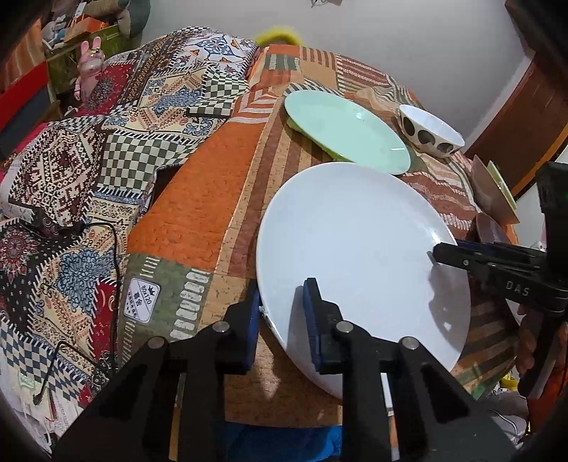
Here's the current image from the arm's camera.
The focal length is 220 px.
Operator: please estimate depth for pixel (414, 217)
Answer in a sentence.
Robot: Looking through the camera, pixel (414, 217) is about 18 centimetres away.
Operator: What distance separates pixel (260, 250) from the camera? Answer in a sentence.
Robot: The camera sees pixel (260, 250) at a depth of 12 centimetres.
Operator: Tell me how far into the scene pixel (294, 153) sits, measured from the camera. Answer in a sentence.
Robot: The camera sees pixel (294, 153) at a depth of 20 centimetres.
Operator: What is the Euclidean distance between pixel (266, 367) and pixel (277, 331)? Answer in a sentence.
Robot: The real-world distance between pixel (266, 367) and pixel (277, 331) is approximately 2 centimetres.
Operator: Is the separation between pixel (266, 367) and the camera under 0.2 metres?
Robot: Yes.
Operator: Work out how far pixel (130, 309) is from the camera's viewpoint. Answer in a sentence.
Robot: The distance from the camera to pixel (130, 309) is 10 centimetres.
